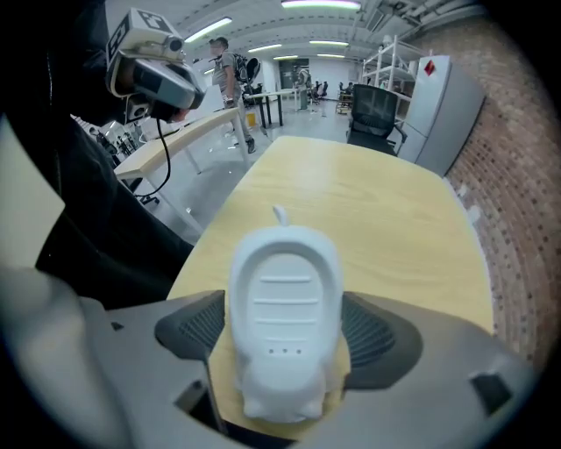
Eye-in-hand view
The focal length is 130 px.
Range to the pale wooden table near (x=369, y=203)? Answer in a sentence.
Its depth is about 19.2 cm.

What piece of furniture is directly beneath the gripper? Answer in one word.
Table

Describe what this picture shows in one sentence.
A gripper's two jaws are on either side of a white, rounded object with a ridged oval panel above a pale wooden table, in a large room with a brick wall, an office chair and people in the background.

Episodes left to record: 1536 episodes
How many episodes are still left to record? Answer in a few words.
1536 episodes

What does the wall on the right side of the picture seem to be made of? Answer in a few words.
Reddish-brown brick

